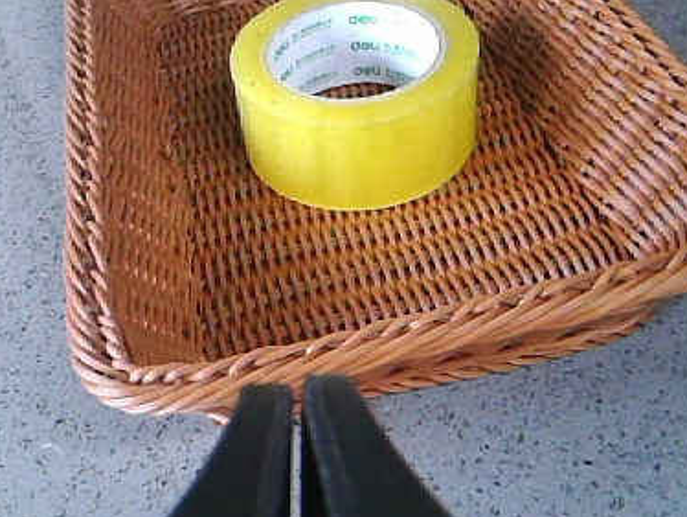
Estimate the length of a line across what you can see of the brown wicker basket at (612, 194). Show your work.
True span ~ 23.9 cm
Opposite edges: (68, 190), (680, 64)
Apparent span = sqrt((680 - 68)**2 + (190 - 64)**2) = 625 px
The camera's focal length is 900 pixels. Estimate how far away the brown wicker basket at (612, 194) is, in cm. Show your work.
Distance from the camera = focal length * true span / apparent span = 900 * 23.9 / 625 = 34.4 cm
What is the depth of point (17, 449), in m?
0.34
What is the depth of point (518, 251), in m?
0.36
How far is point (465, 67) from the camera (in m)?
0.38
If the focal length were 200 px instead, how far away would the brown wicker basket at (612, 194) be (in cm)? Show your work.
Distance from the camera = focal length * true span / apparent span = 200 * 23.9 / 625 = 7.6 cm
